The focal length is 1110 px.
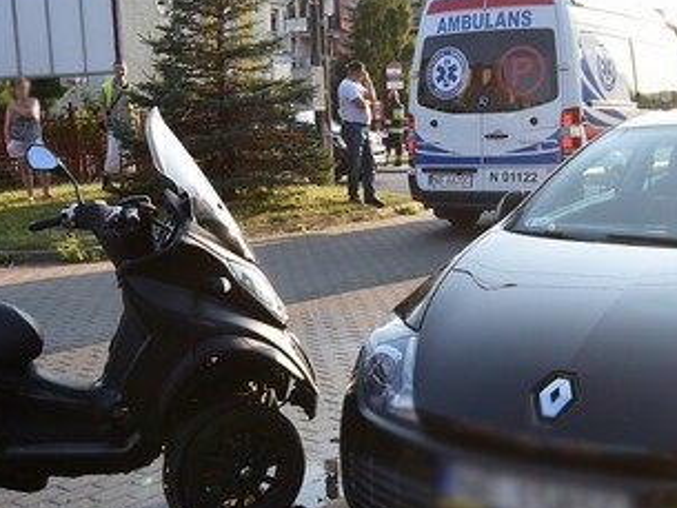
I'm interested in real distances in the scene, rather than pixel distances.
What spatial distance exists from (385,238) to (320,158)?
2.92 m

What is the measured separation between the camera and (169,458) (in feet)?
14.1

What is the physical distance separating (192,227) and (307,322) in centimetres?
412

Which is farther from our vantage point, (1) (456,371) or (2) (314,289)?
(2) (314,289)

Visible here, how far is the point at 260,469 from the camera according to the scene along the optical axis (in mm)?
4489

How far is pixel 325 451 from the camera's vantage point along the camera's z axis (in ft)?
17.9

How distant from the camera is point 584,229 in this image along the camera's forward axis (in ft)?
14.7

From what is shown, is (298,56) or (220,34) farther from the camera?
(298,56)

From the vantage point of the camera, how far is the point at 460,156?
490 inches

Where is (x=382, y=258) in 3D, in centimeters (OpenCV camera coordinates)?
(47, 5, 1157)

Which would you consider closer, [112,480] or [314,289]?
[112,480]

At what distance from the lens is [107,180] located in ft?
52.5

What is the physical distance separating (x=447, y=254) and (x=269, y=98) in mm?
4484

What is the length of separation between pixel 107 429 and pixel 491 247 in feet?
5.39

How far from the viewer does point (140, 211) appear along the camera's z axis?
4336mm

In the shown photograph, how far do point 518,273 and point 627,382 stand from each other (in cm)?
94

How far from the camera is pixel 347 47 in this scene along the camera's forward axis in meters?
57.6

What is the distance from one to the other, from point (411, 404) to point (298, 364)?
1314 mm

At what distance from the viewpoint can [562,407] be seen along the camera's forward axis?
9.91 feet

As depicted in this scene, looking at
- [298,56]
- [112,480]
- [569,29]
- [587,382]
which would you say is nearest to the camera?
[587,382]

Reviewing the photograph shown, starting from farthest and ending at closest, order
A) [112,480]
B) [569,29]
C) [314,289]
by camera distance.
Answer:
[569,29] > [314,289] > [112,480]

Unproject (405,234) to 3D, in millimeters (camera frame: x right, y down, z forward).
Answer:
(824, -235, 13533)

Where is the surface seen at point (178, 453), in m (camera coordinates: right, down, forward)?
(-0.61, 0.77, 4.27)
